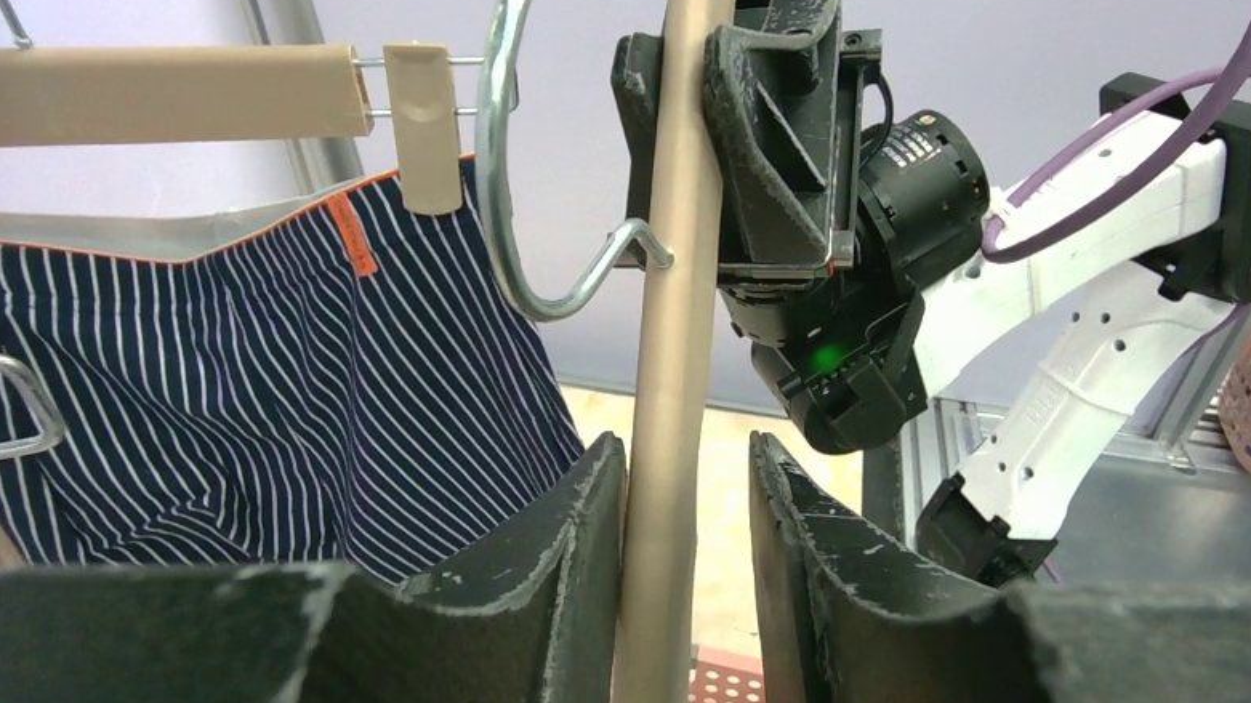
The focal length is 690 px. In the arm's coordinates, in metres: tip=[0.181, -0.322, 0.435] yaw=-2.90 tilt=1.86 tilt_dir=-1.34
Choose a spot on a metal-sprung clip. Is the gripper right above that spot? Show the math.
Metal-sprung clip: at (13, 369)
Spot straight below the gripper: (687, 450)
Error right in the image ≈ -0.247 m
Error up in the image ≈ 0.094 m
Image right, in the arm's axes = (cos(yaw), sin(yaw)) = (cos(-2.90), sin(-2.90)) = (-0.971, -0.239)
Image up, in the arm's axes = (-sin(yaw), cos(yaw)) = (0.239, -0.971)
Move = error right × image right + error up × image up = -0.247 × (-0.971, -0.239) + 0.094 × (0.239, -0.971) = (0.262, -0.032) m
New position = tip + move = (0.181, -0.322) + (0.262, -0.032) = (0.443, -0.354) m
Length of the move = √(0.262² + (-0.032)²) = 0.264 m
Lined up (within 0.02 m)? 0.264 ≥ 0.02, so no
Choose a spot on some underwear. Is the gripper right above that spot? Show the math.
Underwear: at (295, 375)
Spot straight below the gripper: (687, 450)
Error right in the image ≈ -0.164 m
Error up in the image ≈ 0.122 m
Image right, in the arm's axes = (cos(yaw), sin(yaw)) = (cos(-2.90), sin(-2.90)) = (-0.971, -0.239)
Image up, in the arm's axes = (-sin(yaw), cos(yaw)) = (0.239, -0.971)
Move = error right × image right + error up × image up = -0.164 × (-0.971, -0.239) + 0.122 × (0.239, -0.971) = (0.188, -0.079) m
New position = tip + move = (0.181, -0.322) + (0.188, -0.079) = (0.369, -0.401) m
Length of the move = √(0.188² + (-0.079)²) = 0.204 m
Lined up (within 0.02 m)? 0.204 ≥ 0.02, so no
